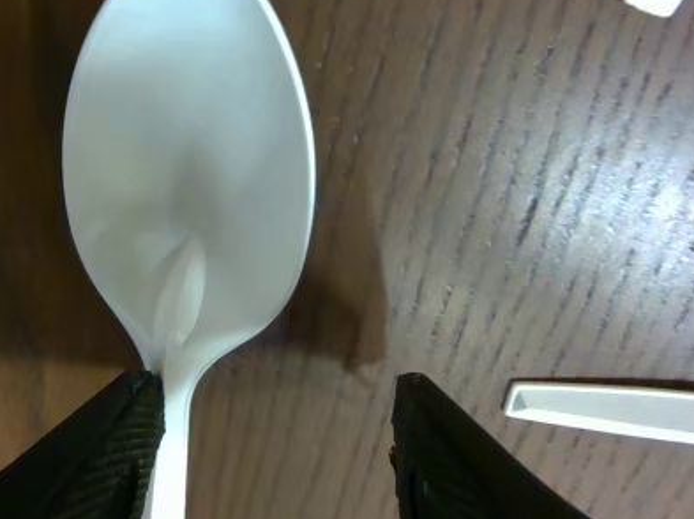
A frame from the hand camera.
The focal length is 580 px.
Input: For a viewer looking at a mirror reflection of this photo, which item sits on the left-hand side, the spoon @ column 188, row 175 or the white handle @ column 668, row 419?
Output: the white handle
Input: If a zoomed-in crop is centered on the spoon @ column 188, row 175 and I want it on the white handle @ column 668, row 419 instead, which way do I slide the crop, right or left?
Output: right
